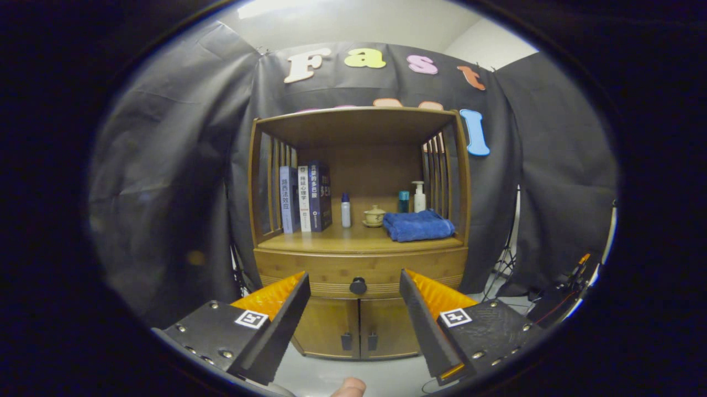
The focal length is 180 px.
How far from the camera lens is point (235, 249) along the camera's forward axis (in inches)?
26.49

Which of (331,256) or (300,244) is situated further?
(300,244)

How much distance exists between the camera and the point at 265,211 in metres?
0.723

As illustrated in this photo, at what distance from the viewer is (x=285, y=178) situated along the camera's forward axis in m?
0.555

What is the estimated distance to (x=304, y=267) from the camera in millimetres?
393

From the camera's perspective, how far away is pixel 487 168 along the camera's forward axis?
2.465 ft

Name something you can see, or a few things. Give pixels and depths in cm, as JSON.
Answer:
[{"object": "small white bottle", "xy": [346, 210], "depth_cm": 64.1}, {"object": "top shelf", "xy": [356, 118], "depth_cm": 44.4}, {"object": "lidded ceramic cup", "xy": [374, 216], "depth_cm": 62.5}, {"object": "folded blue towel", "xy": [418, 225], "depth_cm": 44.6}, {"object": "round dark knob", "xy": [358, 285], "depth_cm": 35.9}, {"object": "white pump bottle", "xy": [419, 196], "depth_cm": 64.4}]

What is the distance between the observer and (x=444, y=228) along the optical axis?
43.2 cm

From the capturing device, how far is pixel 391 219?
0.520m

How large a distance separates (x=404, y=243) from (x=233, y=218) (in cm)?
71.4

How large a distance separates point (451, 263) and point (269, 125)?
0.650 m

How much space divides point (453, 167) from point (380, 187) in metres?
0.345

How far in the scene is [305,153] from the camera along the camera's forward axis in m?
0.730

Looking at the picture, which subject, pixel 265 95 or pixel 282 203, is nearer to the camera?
pixel 282 203

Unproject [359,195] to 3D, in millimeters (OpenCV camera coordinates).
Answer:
(11, -49, 736)

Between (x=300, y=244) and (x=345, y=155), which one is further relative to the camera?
(x=345, y=155)

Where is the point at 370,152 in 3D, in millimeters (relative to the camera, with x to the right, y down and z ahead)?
(57, -257, 725)

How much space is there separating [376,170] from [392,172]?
67 mm
